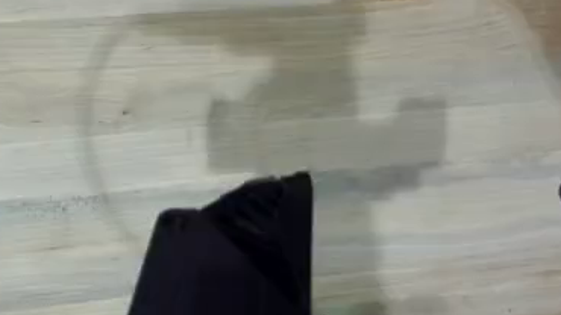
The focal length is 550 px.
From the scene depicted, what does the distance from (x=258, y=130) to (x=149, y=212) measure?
0.369ft

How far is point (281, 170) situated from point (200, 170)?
6.6 centimetres

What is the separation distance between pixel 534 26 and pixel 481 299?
24.4 cm

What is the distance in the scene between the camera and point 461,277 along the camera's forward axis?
488 mm

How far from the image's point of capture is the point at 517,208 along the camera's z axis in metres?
0.48

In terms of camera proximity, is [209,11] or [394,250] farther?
[394,250]

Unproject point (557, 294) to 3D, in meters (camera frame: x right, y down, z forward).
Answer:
(0.254, 0.126, 0.496)

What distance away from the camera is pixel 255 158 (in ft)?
1.51

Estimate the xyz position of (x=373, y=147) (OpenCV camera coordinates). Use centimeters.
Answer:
(7.9, -0.8, 46.3)

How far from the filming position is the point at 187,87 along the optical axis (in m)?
0.45

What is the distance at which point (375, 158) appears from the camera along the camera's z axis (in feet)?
1.52

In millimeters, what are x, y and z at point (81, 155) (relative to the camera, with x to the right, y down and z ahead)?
(-159, -2, 452)

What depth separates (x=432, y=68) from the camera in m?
0.45

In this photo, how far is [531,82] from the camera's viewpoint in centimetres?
46.0

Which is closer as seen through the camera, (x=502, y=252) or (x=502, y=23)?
(x=502, y=23)

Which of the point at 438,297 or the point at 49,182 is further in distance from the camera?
the point at 438,297

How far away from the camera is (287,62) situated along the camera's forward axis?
1.467 feet

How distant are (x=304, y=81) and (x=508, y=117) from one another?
0.18m

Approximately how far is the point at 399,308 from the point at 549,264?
0.469ft

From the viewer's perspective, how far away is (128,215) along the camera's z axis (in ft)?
1.52

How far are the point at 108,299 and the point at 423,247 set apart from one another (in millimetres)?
273
